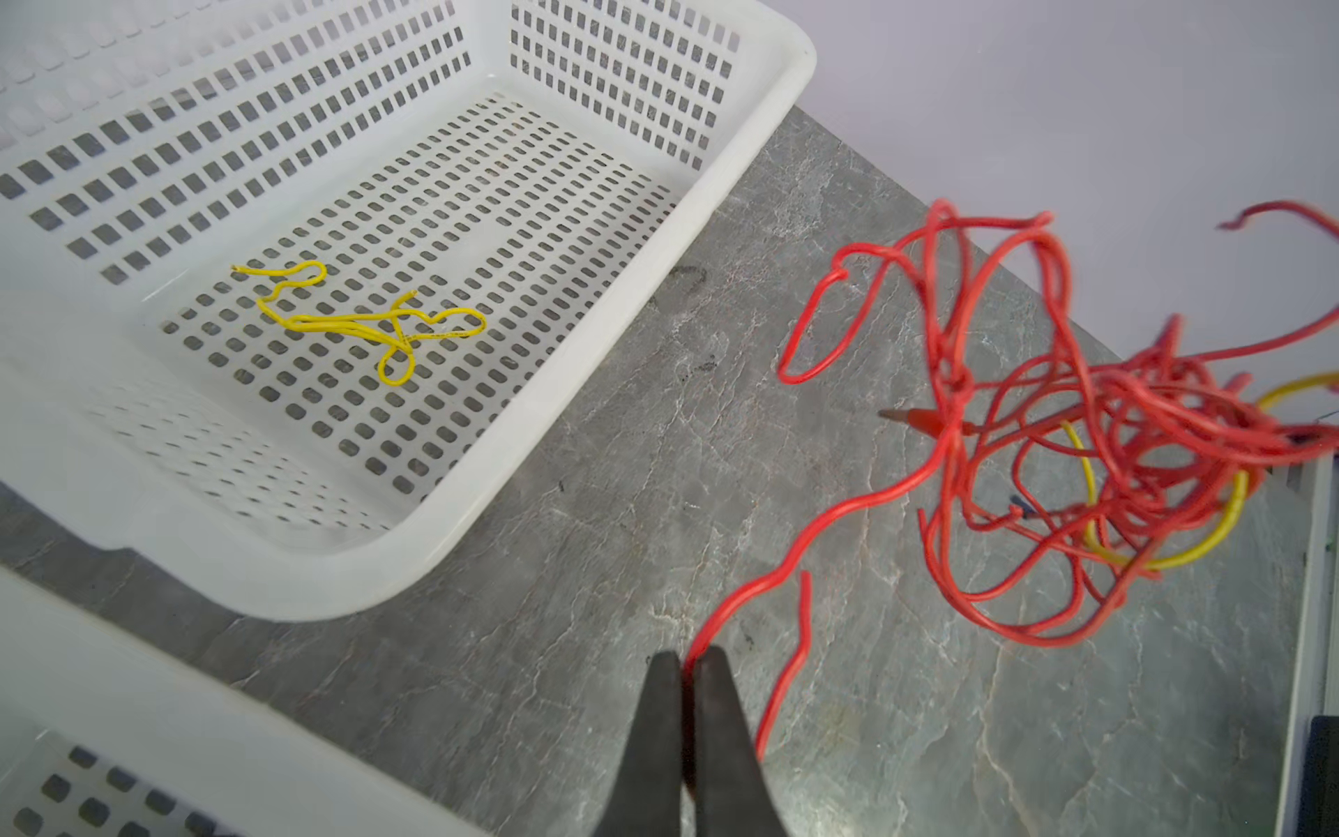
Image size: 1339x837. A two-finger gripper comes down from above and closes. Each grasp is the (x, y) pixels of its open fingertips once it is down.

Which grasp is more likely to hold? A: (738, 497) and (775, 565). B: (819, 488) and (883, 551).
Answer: B

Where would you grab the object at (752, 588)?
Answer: [[804, 496], [879, 571]]

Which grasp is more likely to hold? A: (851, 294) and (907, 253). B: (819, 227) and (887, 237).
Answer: A

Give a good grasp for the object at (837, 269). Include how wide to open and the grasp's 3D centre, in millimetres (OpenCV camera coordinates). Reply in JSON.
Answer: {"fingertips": [[824, 253], [908, 298]], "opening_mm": 63, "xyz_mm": [128, -87, 320]}

